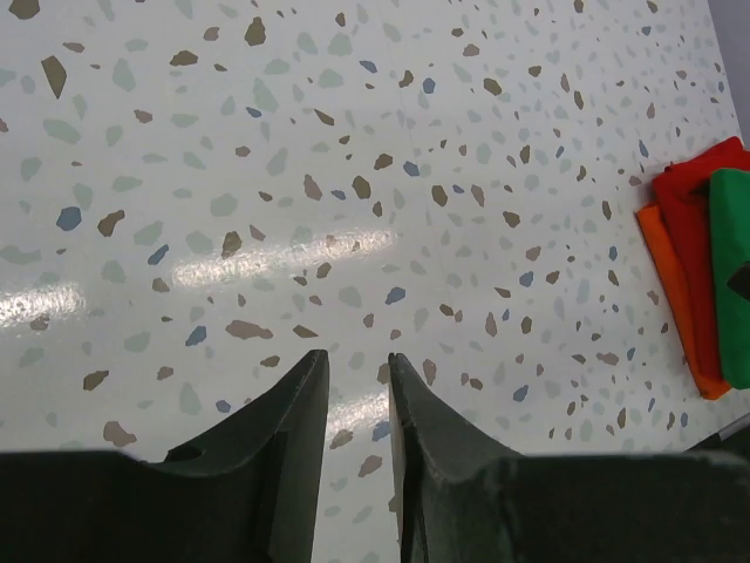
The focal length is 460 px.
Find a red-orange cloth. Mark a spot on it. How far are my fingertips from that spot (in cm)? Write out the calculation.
Where the fingertips would meet: pixel (357, 361), depth ≈ 14.8 cm
Red-orange cloth: pixel (668, 264), depth ≈ 48.1 cm
Forward = object depth - fingertip depth = 48.1 - 14.8 = 33.3 cm
Right of the fingertips ≈ 31.2 cm
Down from the fingertips ≈ -4.7 cm
Total distance = √(forward² + right² + down²) = √(33.3² + 31.2² + (-4.7)²) = 45.9 cm
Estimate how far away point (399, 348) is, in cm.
35.7
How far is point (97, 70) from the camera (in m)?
0.291
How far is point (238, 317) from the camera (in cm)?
31.0
